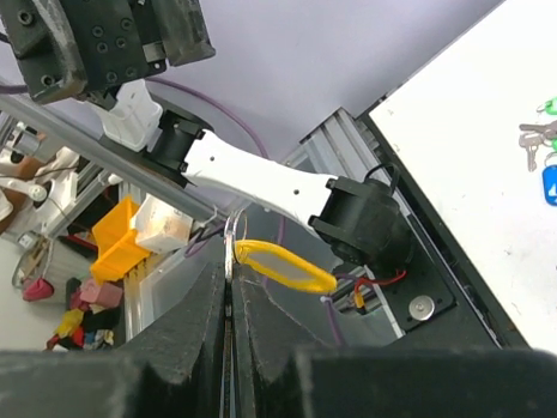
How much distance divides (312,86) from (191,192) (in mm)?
281

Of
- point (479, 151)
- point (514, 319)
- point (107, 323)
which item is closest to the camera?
point (514, 319)

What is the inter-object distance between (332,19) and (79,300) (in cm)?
226.8

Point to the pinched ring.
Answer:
(237, 234)

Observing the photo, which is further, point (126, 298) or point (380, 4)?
point (126, 298)

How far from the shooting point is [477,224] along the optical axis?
567 mm

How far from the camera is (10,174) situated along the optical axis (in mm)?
1162

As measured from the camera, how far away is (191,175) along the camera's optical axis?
0.574m

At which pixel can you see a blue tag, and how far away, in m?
(554, 183), 0.531 m

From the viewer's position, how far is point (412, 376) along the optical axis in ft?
0.112

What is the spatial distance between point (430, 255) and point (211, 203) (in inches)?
16.79

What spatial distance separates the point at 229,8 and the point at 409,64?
31.3cm

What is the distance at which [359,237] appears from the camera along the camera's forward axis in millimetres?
502

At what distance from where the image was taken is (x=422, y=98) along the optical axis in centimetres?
70.4

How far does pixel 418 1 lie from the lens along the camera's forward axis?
70.3 centimetres

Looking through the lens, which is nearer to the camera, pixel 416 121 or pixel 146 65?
pixel 146 65

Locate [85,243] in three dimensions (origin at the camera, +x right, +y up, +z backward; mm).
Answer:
(-1115, -201, -2637)

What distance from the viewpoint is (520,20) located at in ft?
2.144

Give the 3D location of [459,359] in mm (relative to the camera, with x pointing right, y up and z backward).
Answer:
(13, -11, -36)
